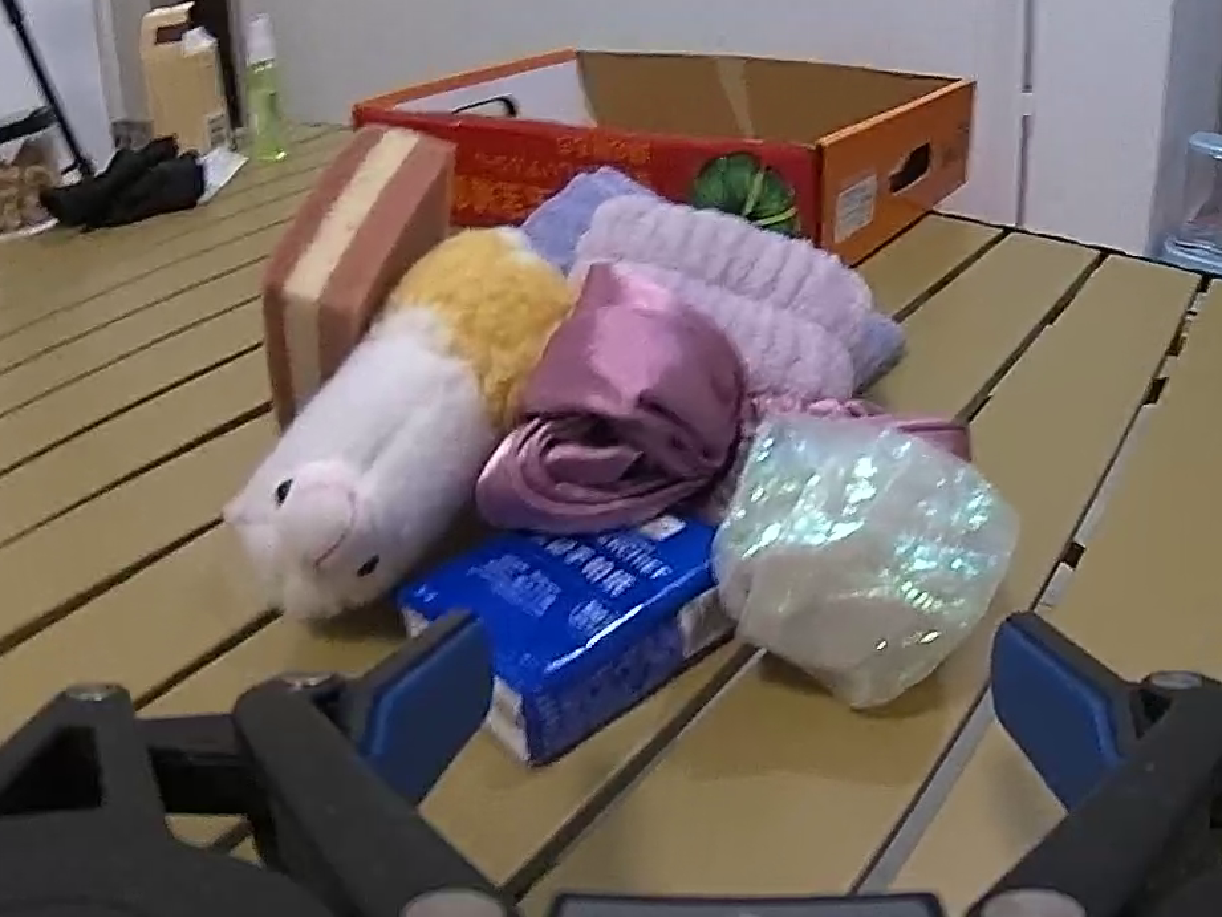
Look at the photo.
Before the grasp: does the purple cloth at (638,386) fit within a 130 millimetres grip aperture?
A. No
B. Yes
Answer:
B
